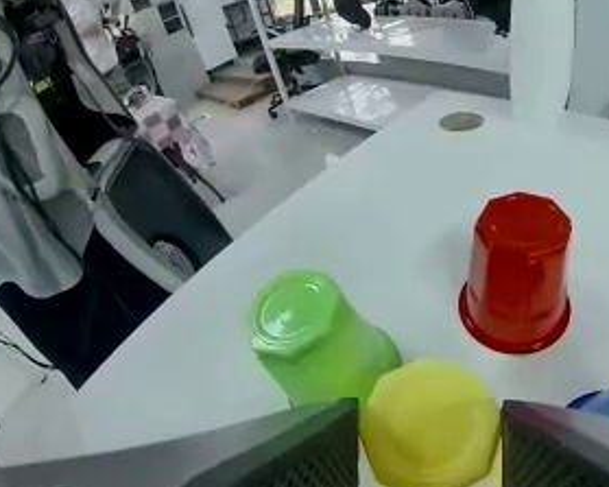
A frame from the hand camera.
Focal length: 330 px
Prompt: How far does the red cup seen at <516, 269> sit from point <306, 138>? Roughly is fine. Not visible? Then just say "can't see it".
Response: 246 centimeters

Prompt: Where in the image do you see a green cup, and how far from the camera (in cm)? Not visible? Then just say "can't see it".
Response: <311, 335>, 14 centimeters

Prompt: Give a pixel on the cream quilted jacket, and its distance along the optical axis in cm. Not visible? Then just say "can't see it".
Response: can't see it

